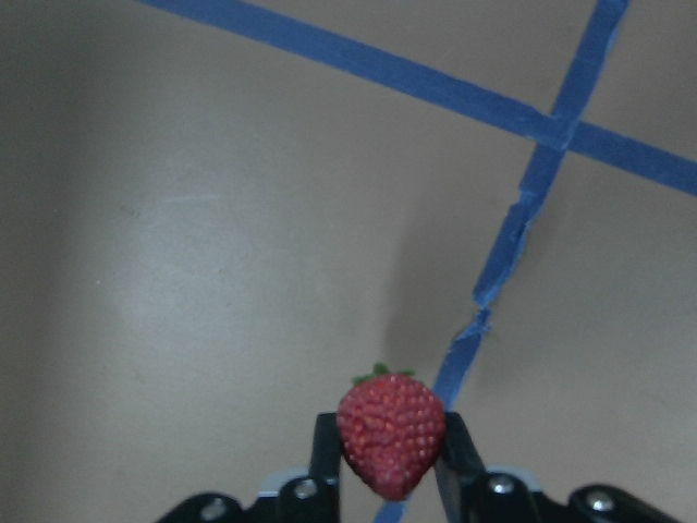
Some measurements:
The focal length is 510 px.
camera depth of point 71,481 ... 205 millimeters
true distance point 604,68 to point 376,449 ... 133 millimeters
measured distance point 512,281 to point 148,143 ... 132 millimeters
camera range to point 604,68 ... 156 millimeters
straight-line distance point 71,481 to point 480,408 ... 166 millimeters
